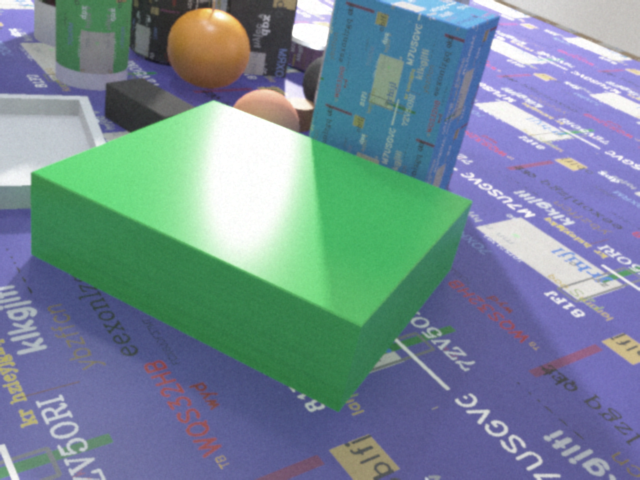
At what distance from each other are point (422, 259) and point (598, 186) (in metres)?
0.358

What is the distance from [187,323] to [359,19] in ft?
0.750

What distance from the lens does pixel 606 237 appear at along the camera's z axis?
609 mm

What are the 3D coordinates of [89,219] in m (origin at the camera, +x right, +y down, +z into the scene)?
(-0.125, -0.011, 0.405)

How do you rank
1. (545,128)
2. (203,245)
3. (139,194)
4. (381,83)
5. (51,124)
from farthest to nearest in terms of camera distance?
(545,128), (51,124), (381,83), (139,194), (203,245)

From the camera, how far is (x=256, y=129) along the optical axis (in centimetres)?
52.2

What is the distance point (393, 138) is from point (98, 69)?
30.5 cm

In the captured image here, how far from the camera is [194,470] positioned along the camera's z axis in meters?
0.327

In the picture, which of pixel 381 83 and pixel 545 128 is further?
pixel 545 128

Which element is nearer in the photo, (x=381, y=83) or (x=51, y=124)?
(x=381, y=83)

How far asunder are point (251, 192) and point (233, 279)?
0.270 ft

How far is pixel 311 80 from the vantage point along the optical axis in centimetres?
69.7

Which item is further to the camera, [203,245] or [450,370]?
[450,370]

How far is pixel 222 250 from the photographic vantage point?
1.245 ft

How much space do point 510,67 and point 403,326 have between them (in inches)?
26.44

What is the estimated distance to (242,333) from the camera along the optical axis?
1.259ft

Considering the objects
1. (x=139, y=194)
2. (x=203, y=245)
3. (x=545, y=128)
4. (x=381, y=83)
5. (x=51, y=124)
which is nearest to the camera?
(x=203, y=245)

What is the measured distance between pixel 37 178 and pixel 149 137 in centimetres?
8.7

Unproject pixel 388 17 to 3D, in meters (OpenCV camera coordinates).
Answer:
(0.044, -0.142, 0.476)

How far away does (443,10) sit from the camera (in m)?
0.485

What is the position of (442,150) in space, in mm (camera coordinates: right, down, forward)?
(84, -61, 514)

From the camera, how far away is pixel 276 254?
1.266 feet

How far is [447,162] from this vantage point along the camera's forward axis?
1.768 ft
